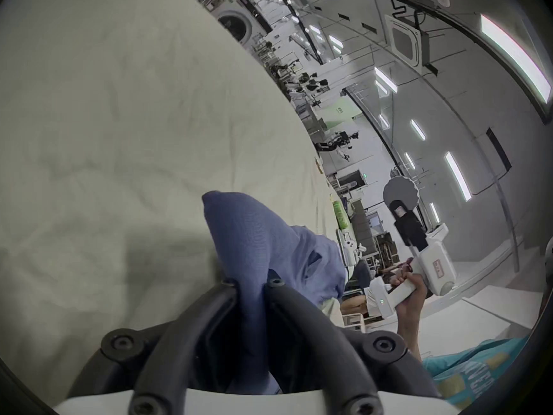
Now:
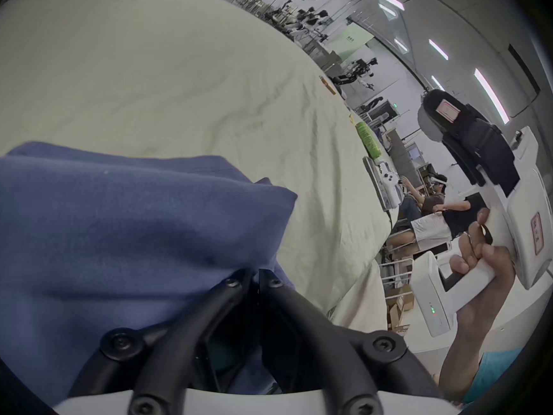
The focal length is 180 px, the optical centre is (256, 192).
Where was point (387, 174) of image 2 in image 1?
[349, 242]
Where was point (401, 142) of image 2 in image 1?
[363, 212]
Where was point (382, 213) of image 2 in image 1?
[343, 270]
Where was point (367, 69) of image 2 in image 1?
[347, 141]
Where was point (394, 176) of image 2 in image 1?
[354, 243]
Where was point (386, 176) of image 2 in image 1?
[348, 243]
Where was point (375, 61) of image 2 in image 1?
[356, 136]
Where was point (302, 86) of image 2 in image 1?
[311, 180]
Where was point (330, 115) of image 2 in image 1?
[322, 202]
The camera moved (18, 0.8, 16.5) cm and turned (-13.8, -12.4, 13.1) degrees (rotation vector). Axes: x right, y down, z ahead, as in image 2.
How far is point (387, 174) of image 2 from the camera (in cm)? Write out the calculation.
Match in image 1: (349, 242)
Lens distortion: too large to triangulate
Depth ≈ 52.4 cm
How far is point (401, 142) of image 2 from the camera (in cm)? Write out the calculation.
Match in image 1: (363, 212)
Lens distortion: too large to triangulate
Depth ≈ 246.1 cm
